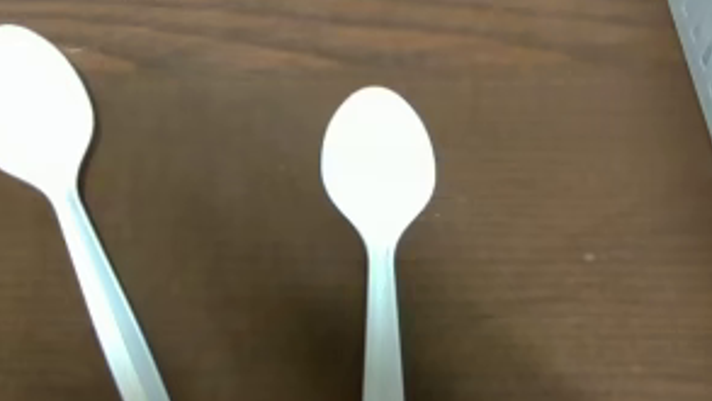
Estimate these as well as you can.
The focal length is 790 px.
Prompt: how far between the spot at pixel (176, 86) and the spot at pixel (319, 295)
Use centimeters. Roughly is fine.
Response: 10 centimeters

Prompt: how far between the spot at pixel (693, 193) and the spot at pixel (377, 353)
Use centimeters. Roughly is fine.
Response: 12 centimeters

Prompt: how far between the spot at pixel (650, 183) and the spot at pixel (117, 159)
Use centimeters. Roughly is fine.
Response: 18 centimeters

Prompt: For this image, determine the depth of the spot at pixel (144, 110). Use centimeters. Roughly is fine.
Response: 27 centimeters

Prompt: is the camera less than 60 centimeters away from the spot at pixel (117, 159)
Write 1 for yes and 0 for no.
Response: 1

